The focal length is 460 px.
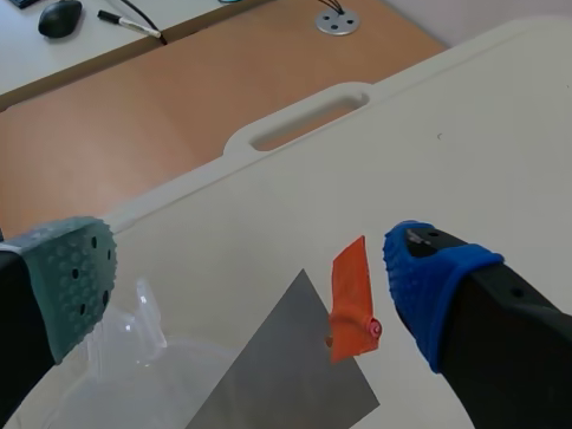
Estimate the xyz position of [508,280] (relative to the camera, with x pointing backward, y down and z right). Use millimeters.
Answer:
(-90, 13, 44)

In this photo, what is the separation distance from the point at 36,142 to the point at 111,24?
0.259 m

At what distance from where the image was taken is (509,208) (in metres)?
0.301

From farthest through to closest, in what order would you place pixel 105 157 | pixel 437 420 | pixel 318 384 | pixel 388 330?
pixel 105 157 → pixel 388 330 → pixel 437 420 → pixel 318 384

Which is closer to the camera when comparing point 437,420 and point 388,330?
point 437,420

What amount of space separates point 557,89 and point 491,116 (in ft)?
0.211

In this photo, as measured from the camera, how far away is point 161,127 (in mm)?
676

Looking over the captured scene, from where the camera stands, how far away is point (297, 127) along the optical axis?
0.369 m

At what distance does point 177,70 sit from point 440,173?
541 mm

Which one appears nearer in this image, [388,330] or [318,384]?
[318,384]

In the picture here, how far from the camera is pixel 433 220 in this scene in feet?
0.983

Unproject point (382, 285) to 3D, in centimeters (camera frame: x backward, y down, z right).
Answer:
(-27.8, 4.3, 5.8)

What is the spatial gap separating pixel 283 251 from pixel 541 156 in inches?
7.70

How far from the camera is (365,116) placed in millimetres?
352

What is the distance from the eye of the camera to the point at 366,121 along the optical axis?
1.144 ft

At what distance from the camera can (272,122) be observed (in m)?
0.368

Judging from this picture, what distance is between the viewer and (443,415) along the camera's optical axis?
0.234 metres

